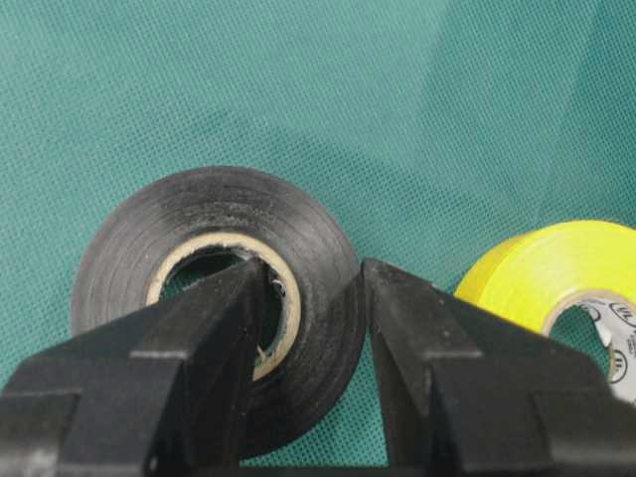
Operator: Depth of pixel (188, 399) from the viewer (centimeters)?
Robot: 8.7 centimeters, roughly.
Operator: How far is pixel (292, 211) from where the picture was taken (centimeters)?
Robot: I'd say 14.3 centimeters.
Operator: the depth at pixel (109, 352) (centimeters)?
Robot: Approximately 8.8 centimeters.
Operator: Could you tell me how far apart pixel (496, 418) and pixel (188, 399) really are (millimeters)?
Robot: Estimated: 40 millimeters.
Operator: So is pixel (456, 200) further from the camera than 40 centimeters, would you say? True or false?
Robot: false
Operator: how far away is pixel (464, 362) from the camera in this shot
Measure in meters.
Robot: Somewhere near 0.085 meters.
